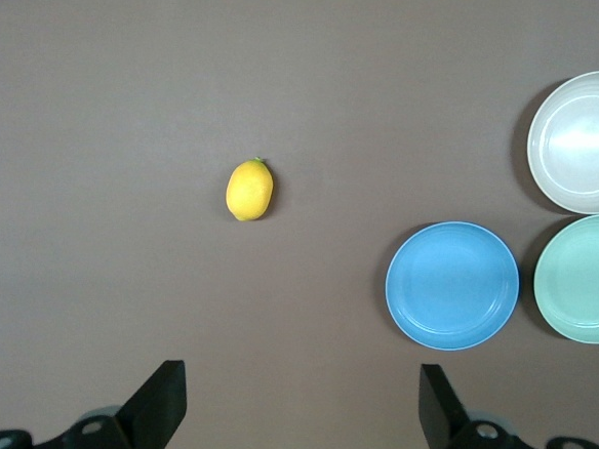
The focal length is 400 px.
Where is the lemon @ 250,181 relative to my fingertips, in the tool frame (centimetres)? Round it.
You'd move 10 centimetres to the left, 10 centimetres up and 39 centimetres forward.
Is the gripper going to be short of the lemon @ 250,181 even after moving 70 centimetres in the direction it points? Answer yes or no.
no
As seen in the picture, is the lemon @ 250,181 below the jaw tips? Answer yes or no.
No.
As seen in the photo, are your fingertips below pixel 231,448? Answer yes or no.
No.
